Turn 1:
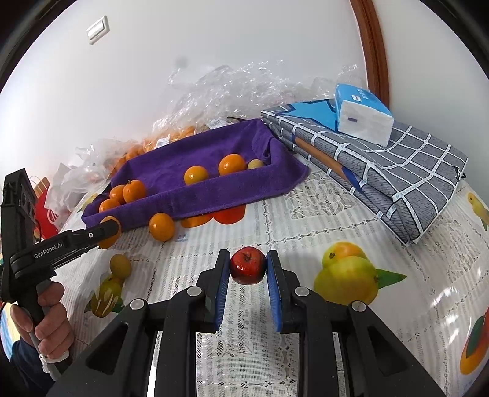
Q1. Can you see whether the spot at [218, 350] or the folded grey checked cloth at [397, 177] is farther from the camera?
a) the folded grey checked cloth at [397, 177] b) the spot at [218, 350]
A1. a)

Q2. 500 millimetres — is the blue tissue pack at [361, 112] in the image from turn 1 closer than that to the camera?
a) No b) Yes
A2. b)

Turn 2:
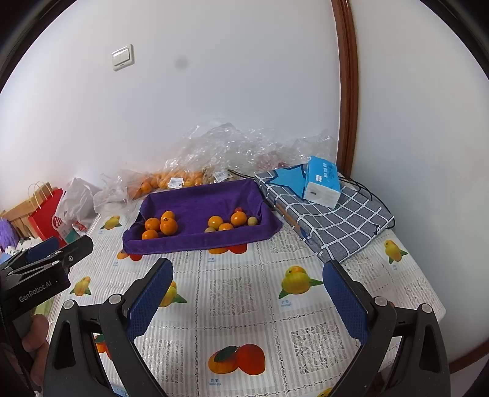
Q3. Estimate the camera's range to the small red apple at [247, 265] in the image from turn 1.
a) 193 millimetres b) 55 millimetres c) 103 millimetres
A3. c)

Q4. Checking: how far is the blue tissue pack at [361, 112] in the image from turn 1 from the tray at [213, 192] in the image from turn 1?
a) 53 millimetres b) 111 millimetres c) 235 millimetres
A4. c)

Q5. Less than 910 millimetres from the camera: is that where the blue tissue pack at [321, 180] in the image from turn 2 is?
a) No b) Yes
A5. b)

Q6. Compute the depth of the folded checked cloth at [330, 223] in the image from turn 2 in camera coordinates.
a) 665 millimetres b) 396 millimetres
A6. b)

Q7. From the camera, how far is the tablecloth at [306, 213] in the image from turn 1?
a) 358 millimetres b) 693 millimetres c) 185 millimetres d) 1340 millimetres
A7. c)

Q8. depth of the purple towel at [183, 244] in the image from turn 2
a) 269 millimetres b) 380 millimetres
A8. b)

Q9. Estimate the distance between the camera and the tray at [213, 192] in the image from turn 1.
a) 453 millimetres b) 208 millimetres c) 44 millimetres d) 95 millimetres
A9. b)

